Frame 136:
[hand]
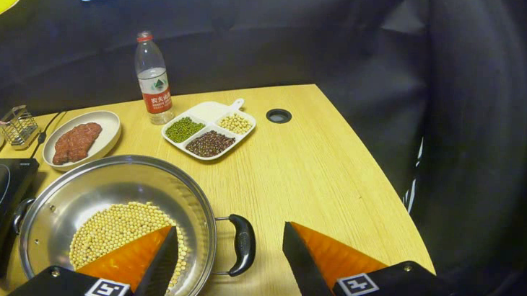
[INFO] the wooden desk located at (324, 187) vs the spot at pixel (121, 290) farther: The wooden desk located at (324, 187).
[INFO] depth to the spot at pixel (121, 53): 463 millimetres.
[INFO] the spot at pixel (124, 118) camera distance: 501 millimetres.
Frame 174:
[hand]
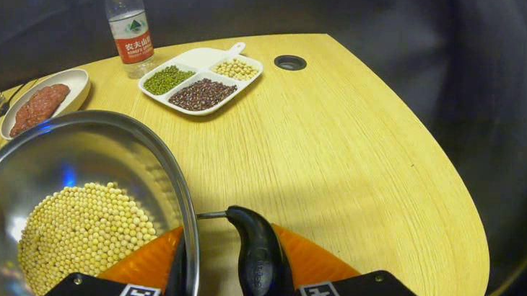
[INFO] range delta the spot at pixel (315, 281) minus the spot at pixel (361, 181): -131 millimetres.
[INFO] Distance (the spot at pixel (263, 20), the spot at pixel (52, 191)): 513 millimetres.
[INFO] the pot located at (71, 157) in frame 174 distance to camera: 177 millimetres.
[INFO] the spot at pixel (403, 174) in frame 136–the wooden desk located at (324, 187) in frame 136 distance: 560 millimetres.
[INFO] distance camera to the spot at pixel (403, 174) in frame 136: 724 millimetres.
